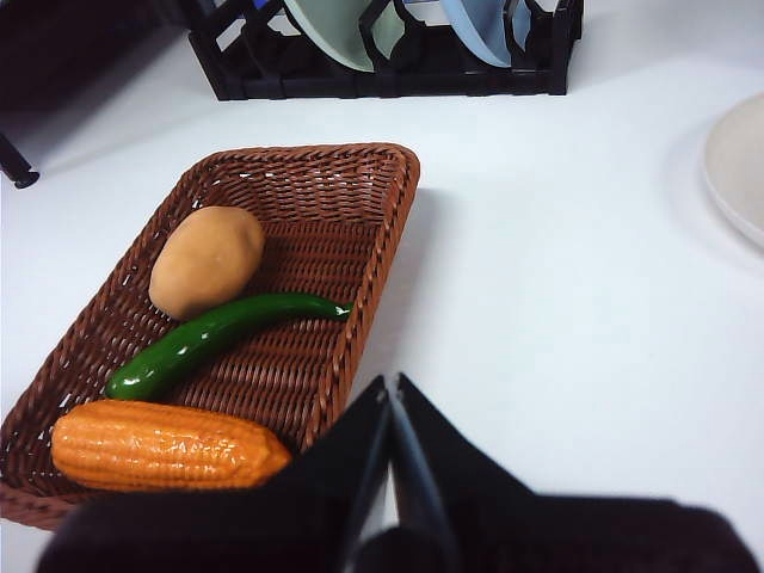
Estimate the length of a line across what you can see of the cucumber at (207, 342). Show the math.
True size ≈ 14.0 cm
Edges: (106, 385), (320, 296)
Apparent size = √((320 - 106)² + (385 - 296)²) = 232 px
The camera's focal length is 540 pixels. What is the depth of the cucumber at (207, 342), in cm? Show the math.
Depth = focal length × true size / apparent size = 540 × 14.0 / 232 = 32.6 cm
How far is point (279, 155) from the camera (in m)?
0.425
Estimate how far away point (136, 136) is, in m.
0.649
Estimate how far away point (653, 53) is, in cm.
52.7
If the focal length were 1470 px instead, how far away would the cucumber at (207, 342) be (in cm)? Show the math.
Depth = focal length × true size / apparent size = 1470 × 14.0 / 232 = 88.7 cm
